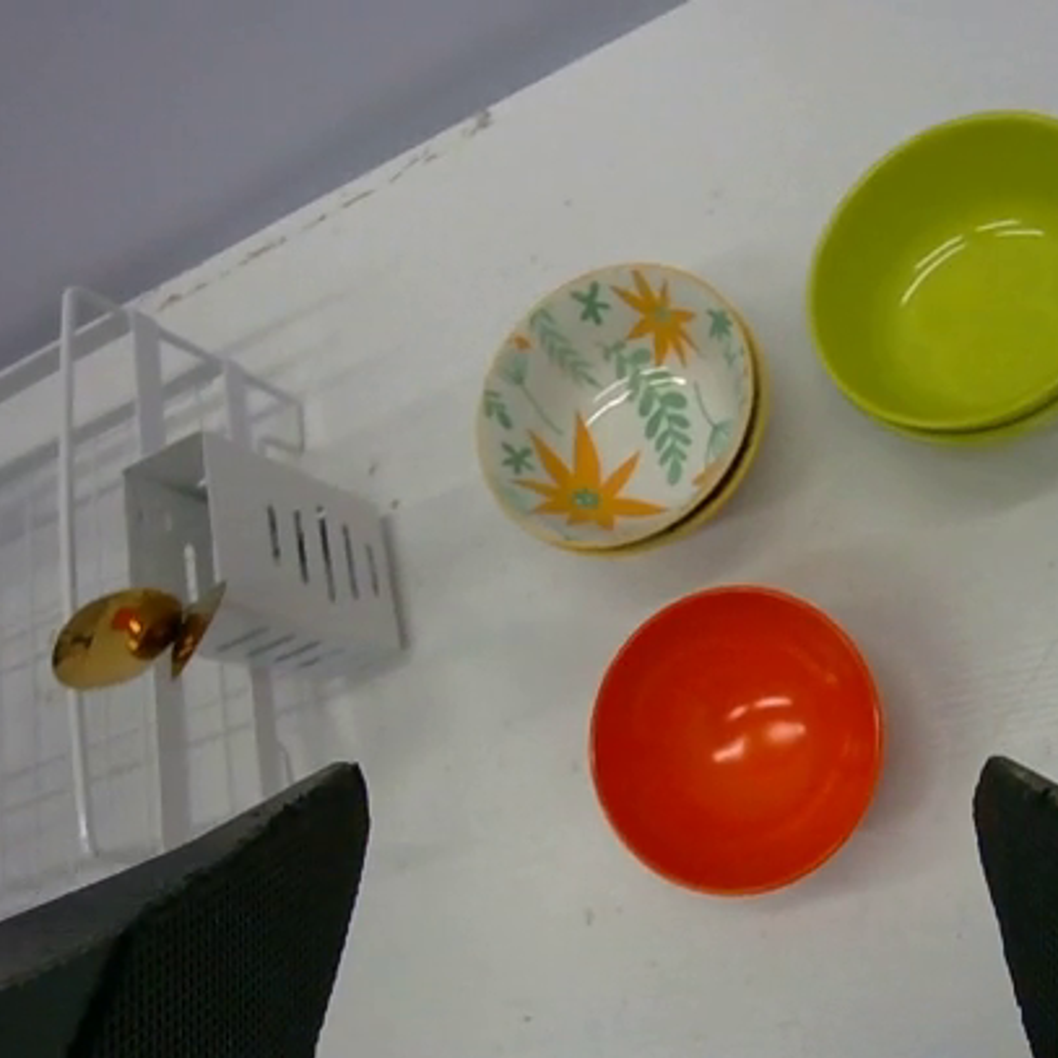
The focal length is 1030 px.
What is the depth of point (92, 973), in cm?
8.0
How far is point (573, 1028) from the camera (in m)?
0.434
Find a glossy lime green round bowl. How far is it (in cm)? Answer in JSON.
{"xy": [976, 271], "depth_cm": 39.3}
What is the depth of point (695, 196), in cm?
49.1
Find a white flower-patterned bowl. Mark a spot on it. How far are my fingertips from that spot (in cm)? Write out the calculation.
Where the fingertips would meet: pixel (671, 763), depth ≈ 14.9 cm
White flower-patterned bowl: pixel (617, 396), depth ≈ 45.6 cm
Ahead = object depth − fingertip depth = 45.6 − 14.9 = 30.7 cm
Right of the fingertips ≈ -2.7 cm
Down from the fingertips ≈ -12.6 cm
Distance = √(ahead² + right² + down²) = √(30.7² + (-2.7)² + (-12.6)²) = 33.3 cm
